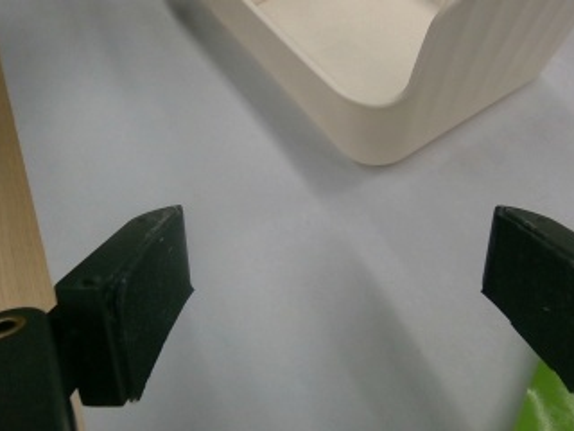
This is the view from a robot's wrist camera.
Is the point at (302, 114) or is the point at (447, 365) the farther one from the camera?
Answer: the point at (302, 114)
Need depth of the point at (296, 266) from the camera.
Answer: 164 mm
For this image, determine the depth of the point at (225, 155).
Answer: 205 mm
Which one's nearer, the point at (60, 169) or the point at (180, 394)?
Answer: the point at (180, 394)
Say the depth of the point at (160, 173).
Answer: 205 mm
